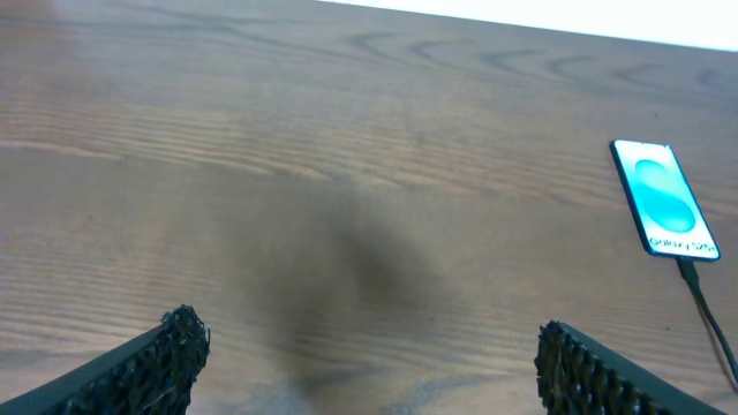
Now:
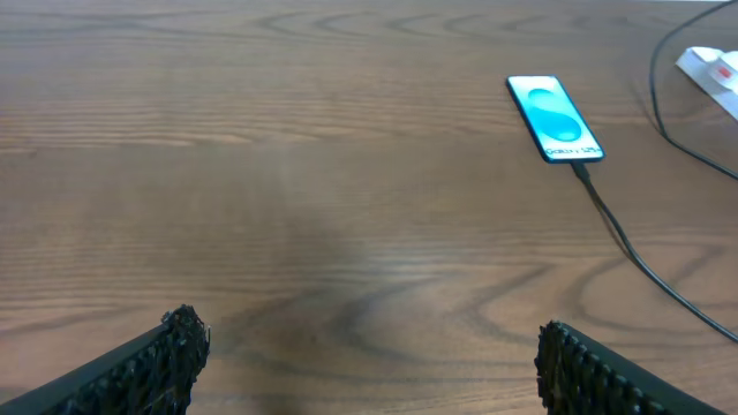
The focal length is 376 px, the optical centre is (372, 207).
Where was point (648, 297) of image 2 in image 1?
out of view
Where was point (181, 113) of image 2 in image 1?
[264, 136]
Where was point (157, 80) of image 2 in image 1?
[244, 94]
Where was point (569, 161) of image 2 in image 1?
[675, 257]
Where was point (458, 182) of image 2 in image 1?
[544, 262]
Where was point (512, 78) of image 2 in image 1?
[619, 143]
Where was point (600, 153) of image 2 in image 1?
[714, 254]
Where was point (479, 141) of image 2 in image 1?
[573, 215]
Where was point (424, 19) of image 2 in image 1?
[527, 55]
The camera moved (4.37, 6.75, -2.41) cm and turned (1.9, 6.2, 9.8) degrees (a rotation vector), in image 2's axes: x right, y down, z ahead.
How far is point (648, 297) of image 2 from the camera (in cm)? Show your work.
Same point in image 1: out of view, so can't triangulate
Depth by eye ≈ 34.3 cm
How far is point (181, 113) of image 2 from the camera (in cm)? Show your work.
Same point in image 1: (264, 136)
Lens distortion: small
Without the rotation = (264, 136) rotated by (-1.9, -6.2, -9.8) degrees = (209, 170)
Disparity in y = 170 - 113 = 57 px
Pixels from centre = 170 - 207 = -37 px
Depth = (focal length × move down - pixels from centre × move ahead) / disparity = (376 × 6.75 - (-37) × (-2.41)) / 57 = (2538 - 89.17) / 57 = 2448.83 / 57 = 43.0 cm
